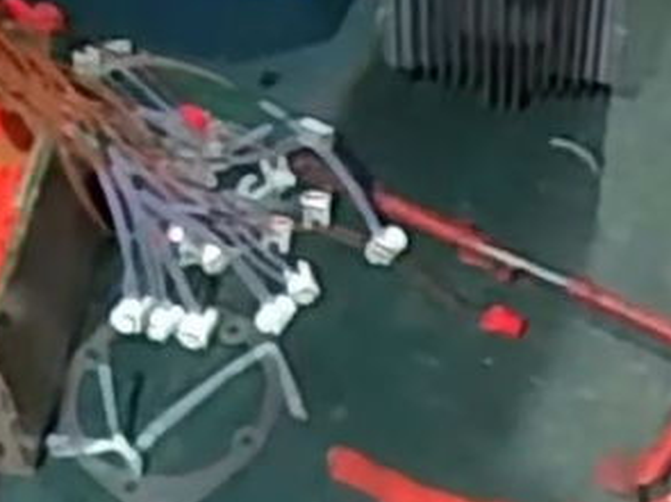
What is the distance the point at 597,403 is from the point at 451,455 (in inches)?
2.84

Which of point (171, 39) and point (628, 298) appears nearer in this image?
point (628, 298)

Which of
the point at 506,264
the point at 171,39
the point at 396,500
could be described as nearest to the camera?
the point at 396,500

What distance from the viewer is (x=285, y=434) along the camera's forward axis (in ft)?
2.28

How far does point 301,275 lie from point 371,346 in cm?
4.7

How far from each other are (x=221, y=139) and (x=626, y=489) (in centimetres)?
27.3

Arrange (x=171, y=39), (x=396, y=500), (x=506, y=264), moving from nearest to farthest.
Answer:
(x=396, y=500) → (x=506, y=264) → (x=171, y=39)

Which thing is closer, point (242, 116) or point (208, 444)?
point (208, 444)

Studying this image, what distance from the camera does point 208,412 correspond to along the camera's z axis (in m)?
0.70

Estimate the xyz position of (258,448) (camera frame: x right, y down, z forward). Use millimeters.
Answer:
(-33, 87, 689)

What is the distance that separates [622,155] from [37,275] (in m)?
0.30

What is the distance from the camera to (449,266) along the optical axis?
0.75 meters

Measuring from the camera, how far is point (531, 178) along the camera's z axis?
0.79m

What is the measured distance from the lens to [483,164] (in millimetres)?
792

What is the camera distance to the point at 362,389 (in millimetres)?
709

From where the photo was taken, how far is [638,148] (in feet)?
2.61

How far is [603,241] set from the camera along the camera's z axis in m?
0.76

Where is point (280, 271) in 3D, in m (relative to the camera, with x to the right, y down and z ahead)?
(-0.025, 0.010, 0.730)

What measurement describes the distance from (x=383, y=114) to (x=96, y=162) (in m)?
0.17

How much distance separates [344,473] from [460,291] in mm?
112

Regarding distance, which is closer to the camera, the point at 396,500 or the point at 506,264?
the point at 396,500

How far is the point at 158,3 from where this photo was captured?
0.91m

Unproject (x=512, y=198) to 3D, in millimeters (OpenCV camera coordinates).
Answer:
(90, -26, 783)
